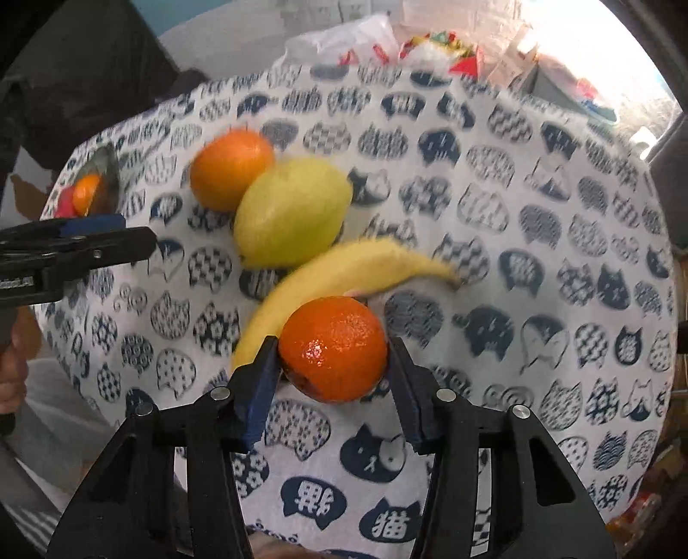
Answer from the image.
**Question:** Cropping slivers off the image's upper edge, which object is lost sooner, the small orange at 333,348 or the yellow-green pear?
**Answer:** the yellow-green pear

**Question:** Viewing this photo on a small screen that starts at the top and scrolls down, which of the yellow-green pear or the small orange at 333,348 comes into view last?
**Answer:** the small orange

